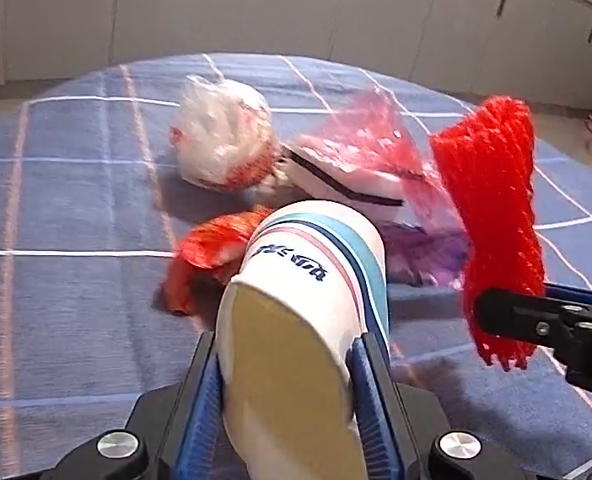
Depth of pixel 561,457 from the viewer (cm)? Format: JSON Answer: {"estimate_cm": 20.7}
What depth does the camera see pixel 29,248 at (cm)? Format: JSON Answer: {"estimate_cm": 24.2}
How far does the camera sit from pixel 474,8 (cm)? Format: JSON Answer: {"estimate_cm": 209.2}
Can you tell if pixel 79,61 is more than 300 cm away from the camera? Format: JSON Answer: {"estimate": false}
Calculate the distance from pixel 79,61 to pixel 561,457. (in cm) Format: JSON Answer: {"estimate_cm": 180.5}
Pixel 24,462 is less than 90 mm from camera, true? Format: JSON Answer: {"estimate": false}
